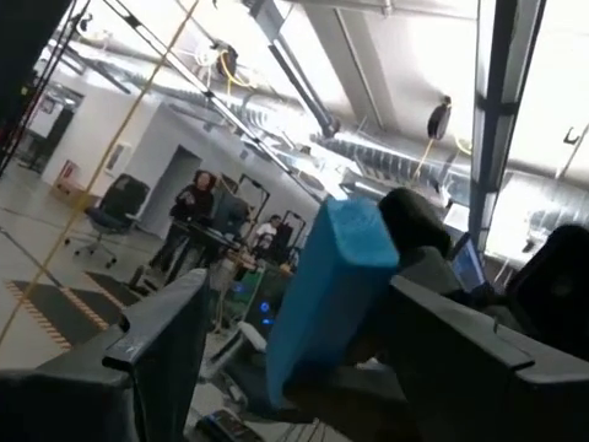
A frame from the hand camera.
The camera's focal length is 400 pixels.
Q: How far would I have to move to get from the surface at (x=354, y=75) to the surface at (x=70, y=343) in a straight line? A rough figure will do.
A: The surface at (x=70, y=343) lies at a distance from the surface at (x=354, y=75) of about 3.2 m.
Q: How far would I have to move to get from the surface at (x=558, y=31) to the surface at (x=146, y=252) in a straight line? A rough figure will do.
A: The surface at (x=146, y=252) lies at a distance from the surface at (x=558, y=31) of about 4.7 m.
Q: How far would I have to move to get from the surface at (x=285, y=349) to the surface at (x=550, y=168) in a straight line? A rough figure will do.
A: The surface at (x=550, y=168) lies at a distance from the surface at (x=285, y=349) of about 4.4 m.
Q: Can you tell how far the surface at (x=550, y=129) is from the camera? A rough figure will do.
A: The camera is separated from the surface at (x=550, y=129) by 3.4 m.
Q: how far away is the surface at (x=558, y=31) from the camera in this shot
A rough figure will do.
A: Looking through the camera, the surface at (x=558, y=31) is about 2.6 m away.
